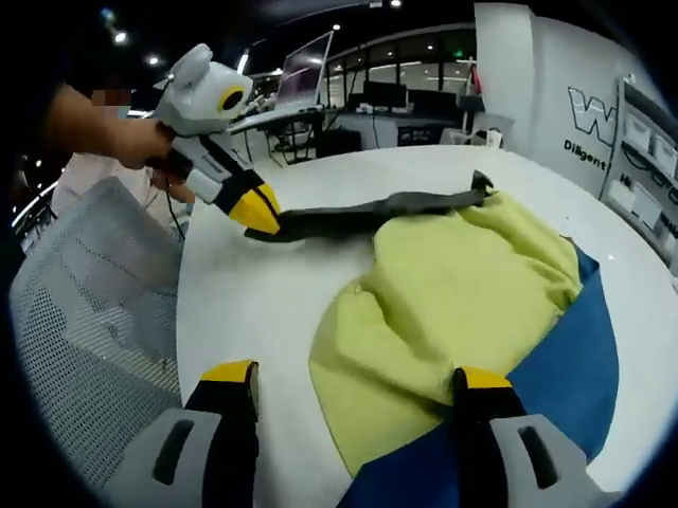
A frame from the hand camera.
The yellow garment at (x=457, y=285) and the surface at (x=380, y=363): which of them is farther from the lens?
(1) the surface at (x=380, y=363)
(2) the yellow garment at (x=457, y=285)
2

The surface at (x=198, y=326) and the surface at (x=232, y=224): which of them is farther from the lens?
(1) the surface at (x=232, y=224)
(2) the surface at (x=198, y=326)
1

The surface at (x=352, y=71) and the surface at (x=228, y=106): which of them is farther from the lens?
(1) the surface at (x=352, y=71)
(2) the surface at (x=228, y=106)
1

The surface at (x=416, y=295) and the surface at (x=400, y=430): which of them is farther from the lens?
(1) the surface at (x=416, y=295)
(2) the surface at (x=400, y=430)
1

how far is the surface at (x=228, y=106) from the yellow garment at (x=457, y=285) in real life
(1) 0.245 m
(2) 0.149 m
1

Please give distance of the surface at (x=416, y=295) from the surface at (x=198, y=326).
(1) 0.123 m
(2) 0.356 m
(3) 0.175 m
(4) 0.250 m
3

